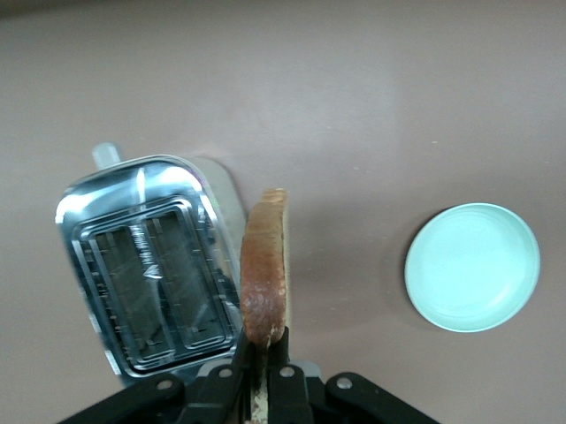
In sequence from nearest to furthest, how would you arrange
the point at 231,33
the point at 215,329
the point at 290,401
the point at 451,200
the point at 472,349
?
the point at 290,401, the point at 215,329, the point at 231,33, the point at 451,200, the point at 472,349

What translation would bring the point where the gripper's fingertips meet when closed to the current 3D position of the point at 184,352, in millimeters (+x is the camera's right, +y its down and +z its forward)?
(-92, 76, 180)

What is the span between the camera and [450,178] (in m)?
0.508

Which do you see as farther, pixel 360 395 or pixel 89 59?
pixel 89 59

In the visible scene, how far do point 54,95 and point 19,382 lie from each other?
1.484 feet

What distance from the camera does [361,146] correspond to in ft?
1.639

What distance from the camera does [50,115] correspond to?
0.486m

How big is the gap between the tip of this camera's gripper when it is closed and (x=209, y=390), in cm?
6.0

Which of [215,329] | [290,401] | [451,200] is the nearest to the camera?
[290,401]

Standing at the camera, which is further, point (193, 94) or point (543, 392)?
point (543, 392)

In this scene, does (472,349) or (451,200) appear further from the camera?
(472,349)

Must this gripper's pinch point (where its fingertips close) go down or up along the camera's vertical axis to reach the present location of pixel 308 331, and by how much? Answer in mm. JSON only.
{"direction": "down", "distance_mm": 120}

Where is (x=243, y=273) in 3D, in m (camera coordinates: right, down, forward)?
(-0.017, 0.024, 0.141)

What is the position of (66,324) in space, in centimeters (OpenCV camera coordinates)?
(-34.2, 17.0, 53.0)

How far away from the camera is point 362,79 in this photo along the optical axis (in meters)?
0.486

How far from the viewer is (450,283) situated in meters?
0.526

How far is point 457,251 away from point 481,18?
13.18 inches

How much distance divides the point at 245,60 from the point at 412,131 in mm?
260

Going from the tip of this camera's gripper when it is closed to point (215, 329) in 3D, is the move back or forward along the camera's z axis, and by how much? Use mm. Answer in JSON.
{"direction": "forward", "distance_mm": 187}

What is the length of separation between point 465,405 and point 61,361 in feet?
2.163

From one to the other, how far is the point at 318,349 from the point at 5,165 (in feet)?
1.785

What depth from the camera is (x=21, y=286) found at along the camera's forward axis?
521 mm

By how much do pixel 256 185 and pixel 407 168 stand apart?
0.732ft

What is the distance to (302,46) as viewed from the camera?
1.570 feet

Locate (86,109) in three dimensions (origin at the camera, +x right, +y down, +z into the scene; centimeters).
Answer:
(-28.6, -15.3, 48.6)

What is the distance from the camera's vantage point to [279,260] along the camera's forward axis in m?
0.146

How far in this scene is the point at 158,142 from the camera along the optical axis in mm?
494
